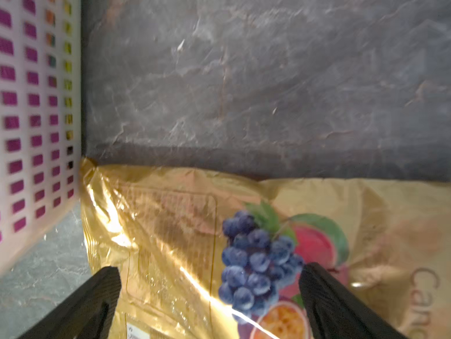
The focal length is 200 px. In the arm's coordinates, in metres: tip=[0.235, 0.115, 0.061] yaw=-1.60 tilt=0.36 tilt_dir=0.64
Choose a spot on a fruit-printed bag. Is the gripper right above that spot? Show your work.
Fruit-printed bag: pixel (208, 239)
Where the gripper would land: (218, 257)
Offset right in the image: about -0.007 m
Offset up in the image: about 0.008 m
Image right, in the arm's axes = (cos(yaw), sin(yaw)) = (cos(-1.60), sin(-1.60)) = (-0.029, -1.000)
Image up, in the arm's axes = (-sin(yaw), cos(yaw)) = (1.000, -0.029)
Move = offset right * image right + offset up * image up = -0.007 * (-0.029, -1.000) + 0.008 * (1.000, -0.029) = (0.008, 0.007) m
Goal = tip + move = (0.235, 0.115) + (0.008, 0.007) = (0.243, 0.122) m
Distance to move = sqrt(0.008^2 + 0.007^2) = 0.011 m
Lined up (within 0.02 m)? 0.011 < 0.02, so yes
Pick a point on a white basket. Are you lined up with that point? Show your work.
White basket: pixel (7, 101)
Where the gripper would land: (218, 257)
Offset right in the image: about -0.100 m
Offset up in the image: about 0.080 m
Image right, in the arm's axes = (cos(yaw), sin(yaw)) = (cos(-1.60), sin(-1.60)) = (-0.029, -1.000)
Image up, in the arm's axes = (-sin(yaw), cos(yaw)) = (1.000, -0.029)
Move = offset right * image right + offset up * image up = -0.100 * (-0.029, -1.000) + 0.080 * (1.000, -0.029) = (0.083, 0.098) m
Goal = tip + move = (0.235, 0.115) + (0.083, 0.098) = (0.318, 0.213) m
Distance to move = sqrt(0.083^2 + 0.098^2) = 0.128 m
Lined up (within 0.02 m)? 0.128 >= 0.02, so no
